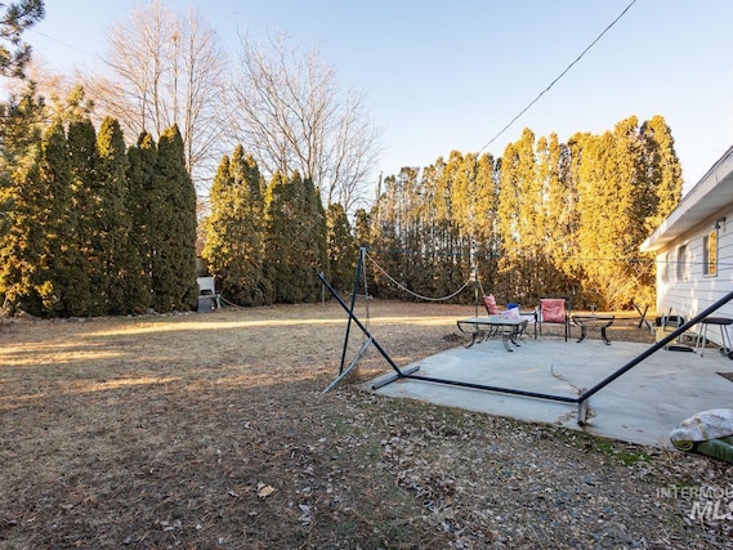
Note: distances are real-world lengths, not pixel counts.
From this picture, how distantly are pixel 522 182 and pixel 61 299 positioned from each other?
45.1 feet

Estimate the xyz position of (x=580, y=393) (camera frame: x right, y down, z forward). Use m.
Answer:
(1.96, 1.09, 3.82)

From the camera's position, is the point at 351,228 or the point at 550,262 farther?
the point at 351,228

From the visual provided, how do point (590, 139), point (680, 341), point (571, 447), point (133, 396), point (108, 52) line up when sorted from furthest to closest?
1. point (108, 52)
2. point (590, 139)
3. point (680, 341)
4. point (133, 396)
5. point (571, 447)

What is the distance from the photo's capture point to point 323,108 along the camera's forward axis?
19.0 meters

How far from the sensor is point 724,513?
6.52 feet

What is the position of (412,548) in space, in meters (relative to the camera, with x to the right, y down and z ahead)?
(0.20, 1.17, 1.79)

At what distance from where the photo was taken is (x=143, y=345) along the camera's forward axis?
258 inches

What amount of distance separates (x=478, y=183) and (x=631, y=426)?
13687 millimetres

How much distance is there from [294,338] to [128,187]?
6730mm

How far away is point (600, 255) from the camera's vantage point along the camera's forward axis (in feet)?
41.4

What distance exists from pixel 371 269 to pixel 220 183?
7.54 m

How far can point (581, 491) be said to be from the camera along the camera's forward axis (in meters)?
2.20

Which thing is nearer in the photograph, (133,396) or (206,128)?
(133,396)

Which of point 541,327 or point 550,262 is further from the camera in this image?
point 550,262

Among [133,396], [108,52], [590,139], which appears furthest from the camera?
[108,52]

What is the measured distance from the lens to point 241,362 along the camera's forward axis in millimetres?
5420

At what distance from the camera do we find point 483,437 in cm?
294

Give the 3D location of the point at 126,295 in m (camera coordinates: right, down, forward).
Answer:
(-5.98, 0.51, 10.52)

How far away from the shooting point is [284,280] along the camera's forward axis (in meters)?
15.3

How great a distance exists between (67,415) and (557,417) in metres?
3.93

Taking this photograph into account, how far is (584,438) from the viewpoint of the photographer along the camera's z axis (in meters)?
2.87

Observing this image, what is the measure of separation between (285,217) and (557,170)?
9.51 metres
